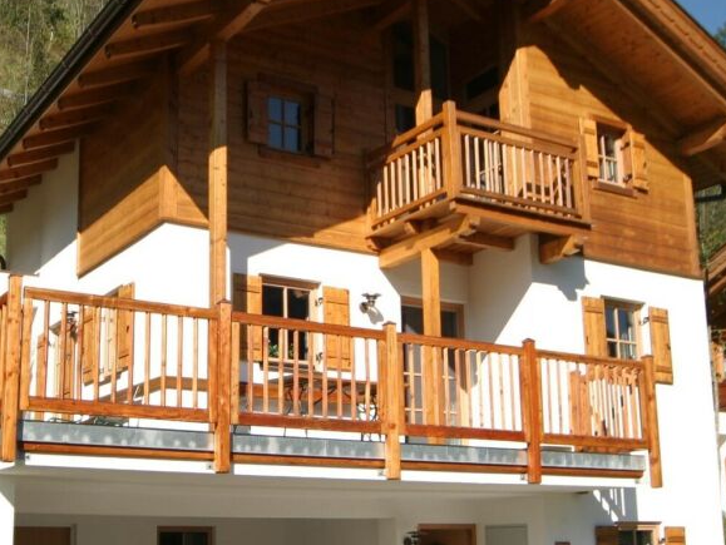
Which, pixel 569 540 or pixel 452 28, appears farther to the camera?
pixel 452 28

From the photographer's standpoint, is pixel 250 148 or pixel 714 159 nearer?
pixel 250 148

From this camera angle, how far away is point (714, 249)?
85.7 feet

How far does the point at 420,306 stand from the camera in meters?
15.0

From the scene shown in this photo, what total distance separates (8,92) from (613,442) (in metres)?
29.1

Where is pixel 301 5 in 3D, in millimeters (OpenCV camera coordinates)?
(-803, -3443, 14125)

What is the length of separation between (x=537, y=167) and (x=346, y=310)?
3129 millimetres

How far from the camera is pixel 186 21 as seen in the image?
1209 centimetres

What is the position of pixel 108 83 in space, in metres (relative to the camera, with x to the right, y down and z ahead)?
(-3.12, -2.33, 13.14)

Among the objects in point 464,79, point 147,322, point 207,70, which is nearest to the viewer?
point 147,322

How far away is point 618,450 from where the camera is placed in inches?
530

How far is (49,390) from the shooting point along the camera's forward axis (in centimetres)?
1317

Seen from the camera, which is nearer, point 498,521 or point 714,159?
point 498,521

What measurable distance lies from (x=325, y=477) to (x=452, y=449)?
160 centimetres

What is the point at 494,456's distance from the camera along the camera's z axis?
12.2 meters

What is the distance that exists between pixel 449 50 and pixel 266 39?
4068 mm

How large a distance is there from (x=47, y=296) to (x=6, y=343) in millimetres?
539

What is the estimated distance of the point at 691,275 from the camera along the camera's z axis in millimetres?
17322

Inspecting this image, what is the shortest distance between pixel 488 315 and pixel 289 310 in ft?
10.9

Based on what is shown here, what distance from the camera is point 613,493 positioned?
14964mm

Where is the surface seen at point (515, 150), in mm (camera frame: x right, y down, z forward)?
(1950, -1574, 14541)

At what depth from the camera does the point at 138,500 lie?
1091cm

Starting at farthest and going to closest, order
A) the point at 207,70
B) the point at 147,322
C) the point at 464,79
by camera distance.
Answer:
the point at 464,79 → the point at 207,70 → the point at 147,322
